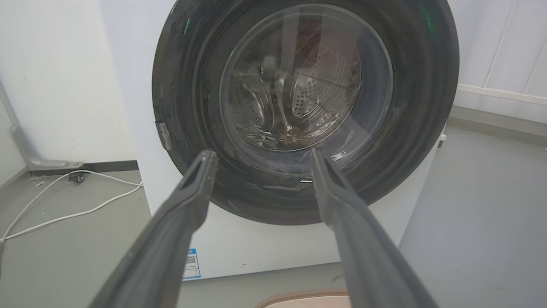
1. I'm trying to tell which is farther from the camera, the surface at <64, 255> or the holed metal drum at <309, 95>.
Farther: the surface at <64, 255>
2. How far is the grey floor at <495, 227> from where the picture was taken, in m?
It's roughly 0.799 m from the lens.
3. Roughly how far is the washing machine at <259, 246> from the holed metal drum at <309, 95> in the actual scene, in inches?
Straight line: 14.6 in.
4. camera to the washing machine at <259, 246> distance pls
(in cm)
58.8 cm.
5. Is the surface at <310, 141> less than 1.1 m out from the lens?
yes
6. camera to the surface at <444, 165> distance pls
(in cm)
Roughly 113.1 cm.
